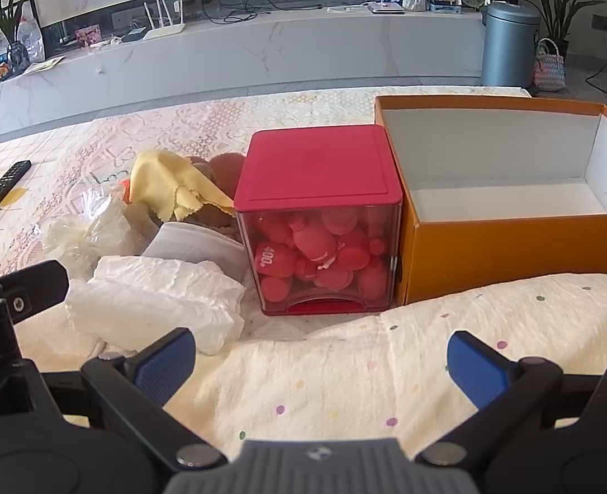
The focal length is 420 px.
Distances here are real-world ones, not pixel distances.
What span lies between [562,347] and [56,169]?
2.345ft

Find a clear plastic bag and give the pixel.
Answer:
(86,229)

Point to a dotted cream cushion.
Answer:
(441, 361)

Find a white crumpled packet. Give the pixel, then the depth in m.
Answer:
[156,299], 0.264 m

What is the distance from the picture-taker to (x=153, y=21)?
5.750ft

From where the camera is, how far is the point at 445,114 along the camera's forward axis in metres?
0.407

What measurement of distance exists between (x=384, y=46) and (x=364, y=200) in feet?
5.439

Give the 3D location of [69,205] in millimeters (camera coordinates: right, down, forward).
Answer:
(-328, -56, 519)

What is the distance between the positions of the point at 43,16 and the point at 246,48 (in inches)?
48.75

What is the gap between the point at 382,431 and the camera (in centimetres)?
17.9

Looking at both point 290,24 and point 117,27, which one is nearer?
point 290,24

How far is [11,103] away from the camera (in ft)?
5.800

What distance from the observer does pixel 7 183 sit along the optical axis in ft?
1.903

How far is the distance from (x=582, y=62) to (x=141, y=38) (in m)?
2.359

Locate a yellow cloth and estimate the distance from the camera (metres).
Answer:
[170, 188], 0.349 metres

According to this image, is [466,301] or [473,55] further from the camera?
[473,55]

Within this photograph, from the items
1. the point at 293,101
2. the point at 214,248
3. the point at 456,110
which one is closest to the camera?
the point at 214,248

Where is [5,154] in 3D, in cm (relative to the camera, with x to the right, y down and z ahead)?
(-62.9, -18.8, 69.9)

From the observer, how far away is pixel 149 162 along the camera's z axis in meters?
0.361

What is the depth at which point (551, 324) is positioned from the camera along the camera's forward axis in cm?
17.4

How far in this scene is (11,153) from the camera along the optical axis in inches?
27.34
